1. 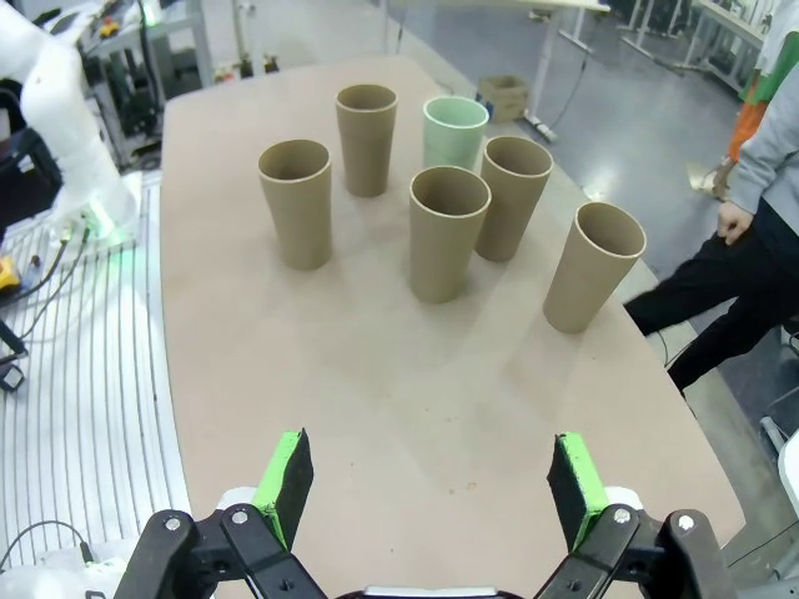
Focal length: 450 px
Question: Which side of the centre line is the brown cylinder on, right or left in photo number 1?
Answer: right

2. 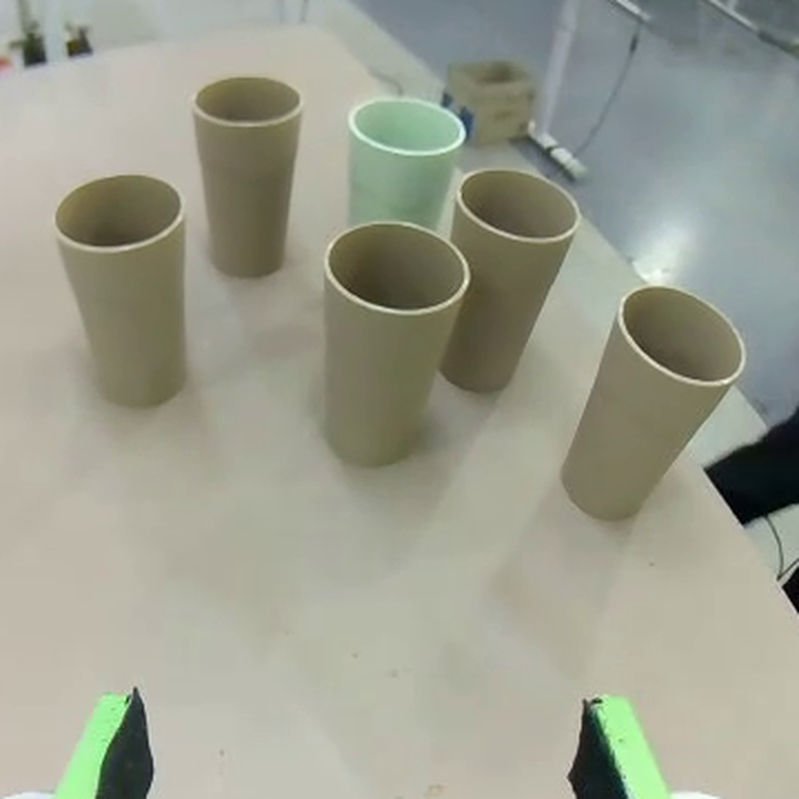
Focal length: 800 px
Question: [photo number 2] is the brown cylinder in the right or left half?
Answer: right

